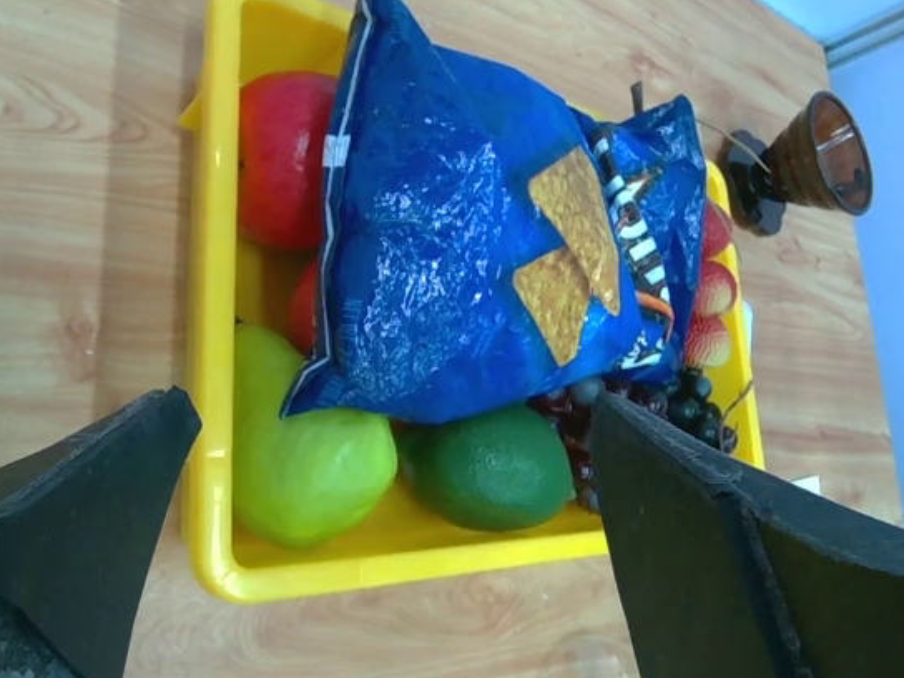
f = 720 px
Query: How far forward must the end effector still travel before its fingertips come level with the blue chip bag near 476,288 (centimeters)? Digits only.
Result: 10
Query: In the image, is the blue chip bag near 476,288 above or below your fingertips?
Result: above
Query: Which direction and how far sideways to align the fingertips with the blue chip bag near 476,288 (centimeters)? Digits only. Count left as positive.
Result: -3
